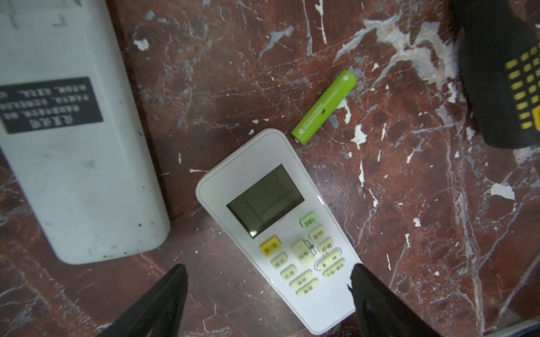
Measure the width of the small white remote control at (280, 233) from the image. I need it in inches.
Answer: 2.1
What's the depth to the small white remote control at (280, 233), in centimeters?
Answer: 10.9
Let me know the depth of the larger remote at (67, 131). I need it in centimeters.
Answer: 8.0
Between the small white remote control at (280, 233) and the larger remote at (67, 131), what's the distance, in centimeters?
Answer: 10.9
